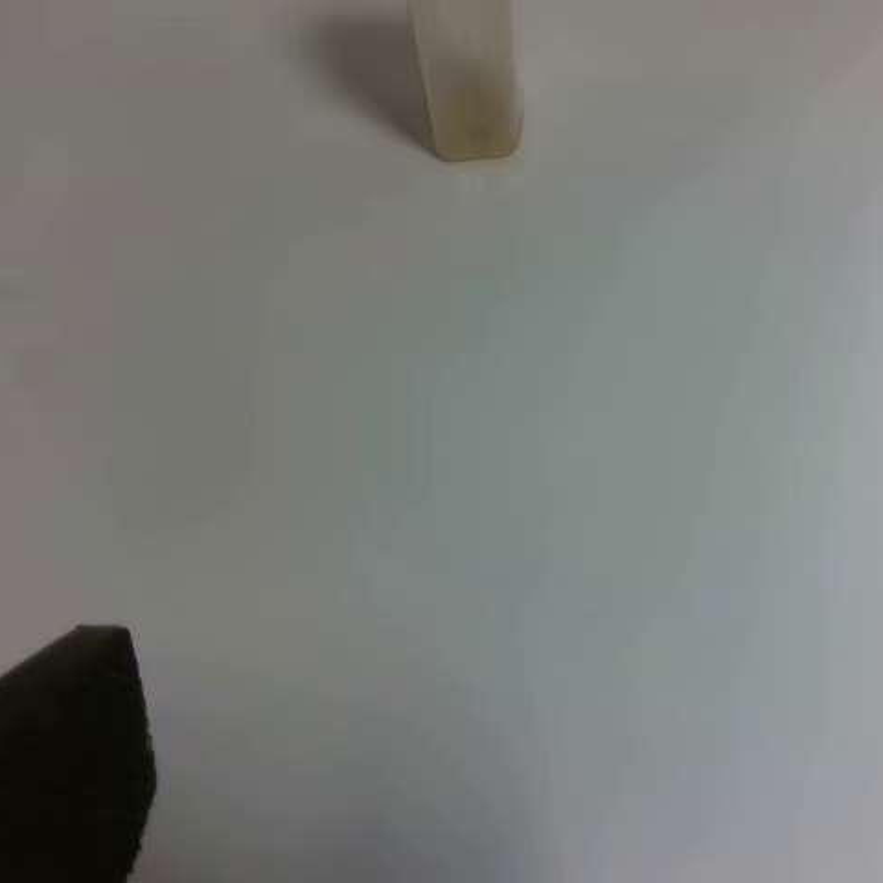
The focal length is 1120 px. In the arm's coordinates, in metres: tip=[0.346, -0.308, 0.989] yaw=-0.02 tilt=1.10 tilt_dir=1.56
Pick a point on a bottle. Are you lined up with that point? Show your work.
Bottle: at (468, 83)
Going straight down, the gripper lands: below the image
Offset right in the image ≈ -0.039 m
Offset up in the image ≈ 0.323 m
Image right, in the arm's axes = (cos(yaw), sin(yaw)) = (cos(-0.02), sin(-0.02)) = (1.000, -0.020)
Image up, in the arm's axes = (-sin(yaw), cos(yaw)) = (0.020, 1.000)
Move = offset right * image right + offset up * image up = -0.039 * (1.000, -0.020) + 0.323 * (0.020, 1.000) = (-0.033, 0.324) m
New position = tip + move = (0.346, -0.308) + (-0.033, 0.324) = (0.313, 0.016) m
Distance to move = sqrt((-0.033)^2 + 0.324^2) = 0.326 m
Lined up (within 0.02 m)? 0.326 >= 0.02, so no
